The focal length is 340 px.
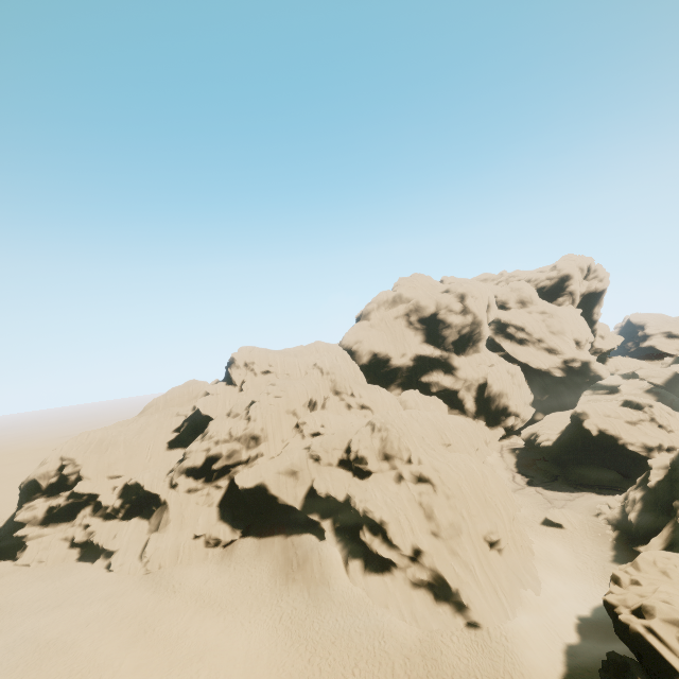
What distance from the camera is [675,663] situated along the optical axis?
40.5 ft

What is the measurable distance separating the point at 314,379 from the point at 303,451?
59.0 ft

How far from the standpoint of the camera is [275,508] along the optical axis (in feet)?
141

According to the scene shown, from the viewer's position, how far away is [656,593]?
14.6 m

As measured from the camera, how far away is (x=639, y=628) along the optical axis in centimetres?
1359

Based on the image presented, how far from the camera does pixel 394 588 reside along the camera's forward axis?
2969cm

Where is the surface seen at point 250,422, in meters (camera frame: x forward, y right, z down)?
(50.97, -13.30, 12.50)

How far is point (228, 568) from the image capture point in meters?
37.4

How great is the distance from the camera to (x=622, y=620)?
14516mm

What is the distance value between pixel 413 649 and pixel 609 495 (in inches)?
1572

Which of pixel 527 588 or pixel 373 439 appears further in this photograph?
pixel 373 439

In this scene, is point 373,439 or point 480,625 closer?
point 480,625

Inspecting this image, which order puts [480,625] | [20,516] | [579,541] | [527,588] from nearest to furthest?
[480,625] → [527,588] → [579,541] → [20,516]

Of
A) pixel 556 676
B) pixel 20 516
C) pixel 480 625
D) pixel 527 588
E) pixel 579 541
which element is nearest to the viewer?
pixel 556 676

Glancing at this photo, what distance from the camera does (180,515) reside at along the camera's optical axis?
45188mm

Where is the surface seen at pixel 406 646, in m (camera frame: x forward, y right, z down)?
(24.94, 4.95, 22.56)

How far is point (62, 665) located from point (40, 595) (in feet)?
61.8

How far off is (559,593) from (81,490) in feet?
205

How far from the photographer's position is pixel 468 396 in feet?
255

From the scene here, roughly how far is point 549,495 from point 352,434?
30.9m

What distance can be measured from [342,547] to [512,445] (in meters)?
56.4

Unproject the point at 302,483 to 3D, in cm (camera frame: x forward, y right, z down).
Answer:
(4272, -461, 1809)

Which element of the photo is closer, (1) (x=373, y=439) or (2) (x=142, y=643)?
(2) (x=142, y=643)
